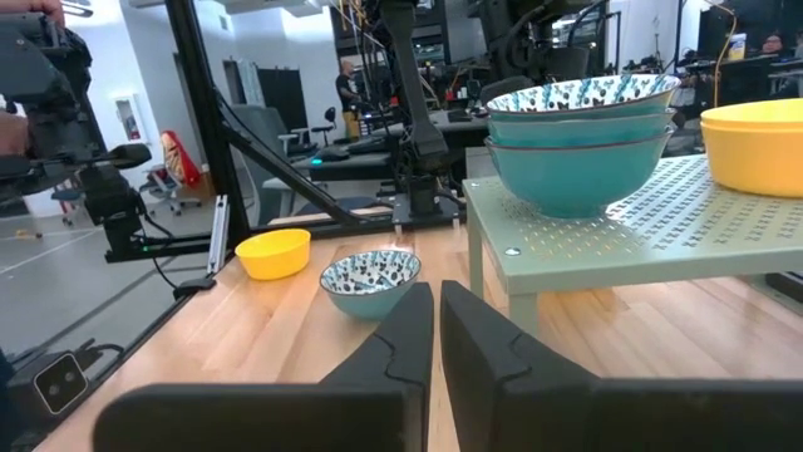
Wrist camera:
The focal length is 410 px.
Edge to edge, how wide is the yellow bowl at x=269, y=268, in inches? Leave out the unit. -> 4.1
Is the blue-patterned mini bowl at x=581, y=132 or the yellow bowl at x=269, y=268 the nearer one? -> blue-patterned mini bowl
